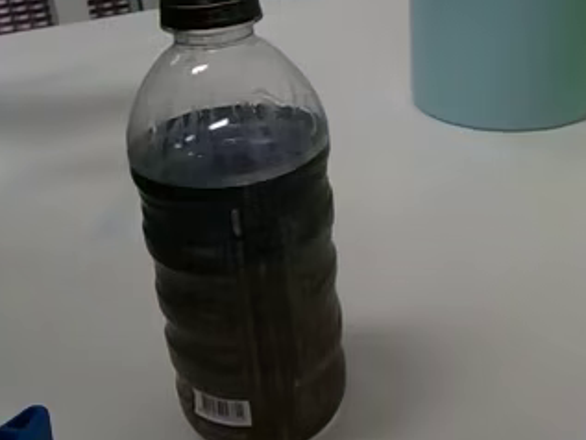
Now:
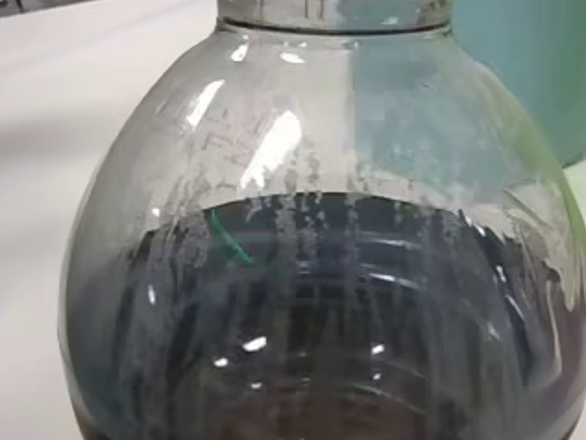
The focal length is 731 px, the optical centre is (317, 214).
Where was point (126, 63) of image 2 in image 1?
hidden
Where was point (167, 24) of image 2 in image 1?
[274, 19]
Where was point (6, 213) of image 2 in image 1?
hidden
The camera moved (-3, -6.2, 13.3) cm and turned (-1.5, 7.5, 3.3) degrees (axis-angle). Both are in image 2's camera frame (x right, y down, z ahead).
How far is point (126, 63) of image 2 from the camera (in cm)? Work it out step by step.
Match in image 1: hidden, so can't triangulate
Depth ≈ 61.7 cm
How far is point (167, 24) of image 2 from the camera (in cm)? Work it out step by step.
Match in image 1: (274, 19)
Lens distortion: small
With the camera's turn undone = (274, 19) rotated by (1.5, -7.5, -3.3) degrees = (164, 0)
Parallax in y = 0 − 24 = -24 px
Pixels from centre = 0 − 214 = -214 px
Depth = (focal length × move down − pixels from centre × move ahead) ÷ parallax = (731 × (-6.2) − (-214) × 13.3) ÷ (-24) = (-4532.2 − (-2846.2)) ÷ (-24) = -1686 ÷ (-24) = 70.2 cm
